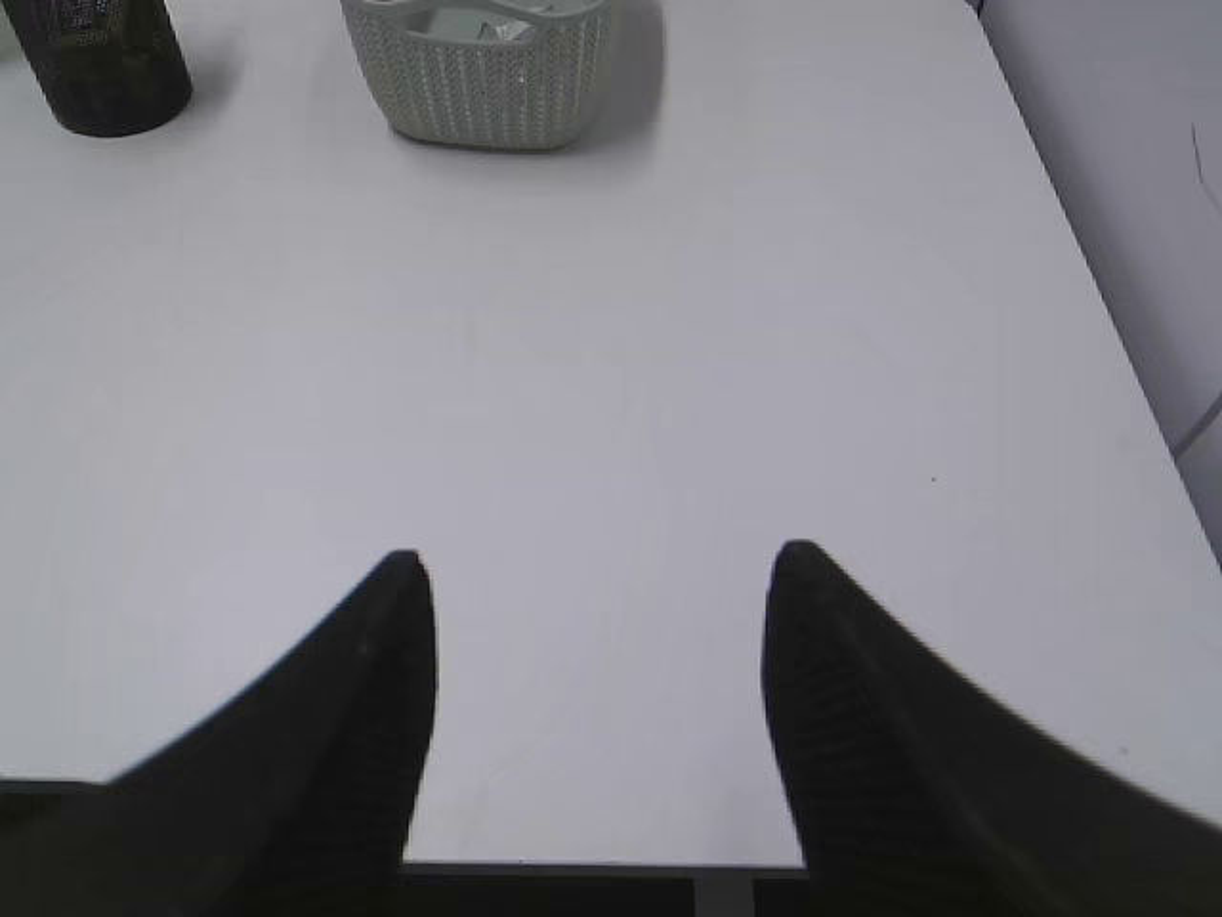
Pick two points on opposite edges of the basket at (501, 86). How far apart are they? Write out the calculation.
True size ≈ 13.2 cm
Opposite edges: (363, 76), (610, 76)
Apparent size = 610 - 363 = 247 px
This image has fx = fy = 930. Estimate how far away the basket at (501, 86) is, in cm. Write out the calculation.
Depth = focal length * true size / apparent size = 930 * 13.2 / 247 = 49.7 cm
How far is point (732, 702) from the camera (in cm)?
33.3
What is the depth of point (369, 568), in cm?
36.1
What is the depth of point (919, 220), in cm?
50.6
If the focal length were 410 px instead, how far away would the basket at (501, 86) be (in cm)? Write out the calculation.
Depth = focal length * true size / apparent size = 410 * 13.2 / 247 = 21.9 cm
